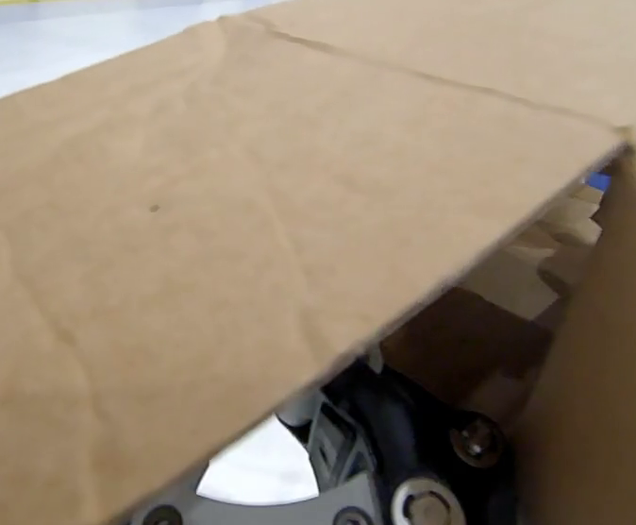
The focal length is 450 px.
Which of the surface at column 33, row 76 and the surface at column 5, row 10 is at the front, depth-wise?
the surface at column 33, row 76
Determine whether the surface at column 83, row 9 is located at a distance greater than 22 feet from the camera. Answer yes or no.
no
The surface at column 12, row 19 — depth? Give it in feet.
8.6 feet
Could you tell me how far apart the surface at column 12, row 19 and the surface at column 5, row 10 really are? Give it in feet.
0.5 feet
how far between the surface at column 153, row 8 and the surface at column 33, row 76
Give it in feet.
7.3 feet
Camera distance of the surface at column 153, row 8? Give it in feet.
12.7 feet
